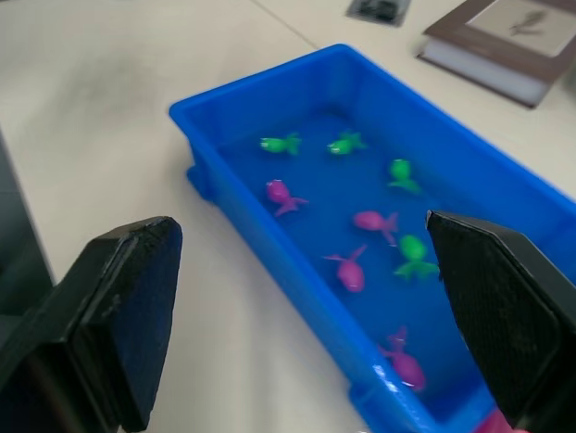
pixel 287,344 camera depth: 0.26 m.
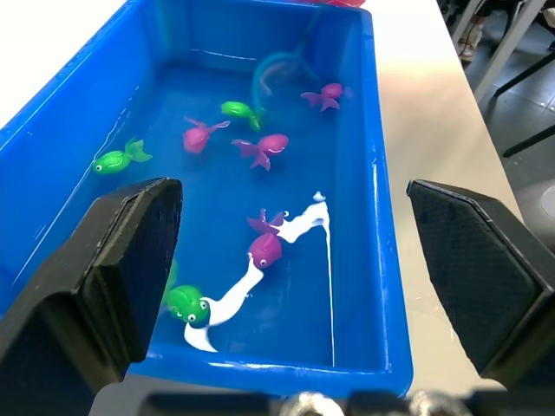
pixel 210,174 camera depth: 0.23 m.
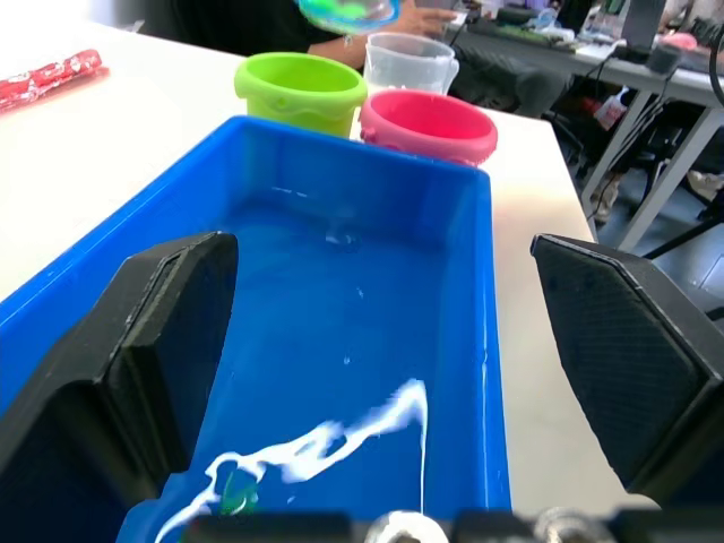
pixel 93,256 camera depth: 0.19 m.
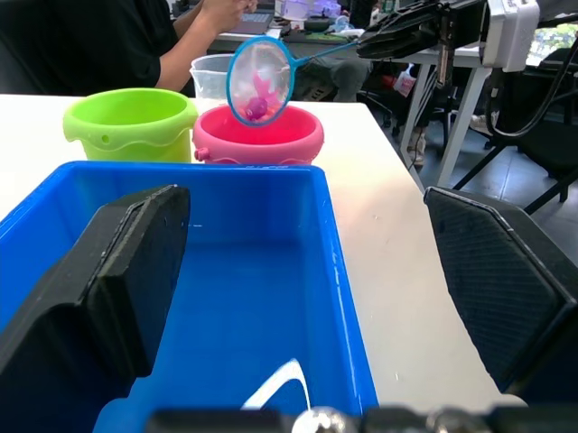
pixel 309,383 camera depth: 0.20 m.
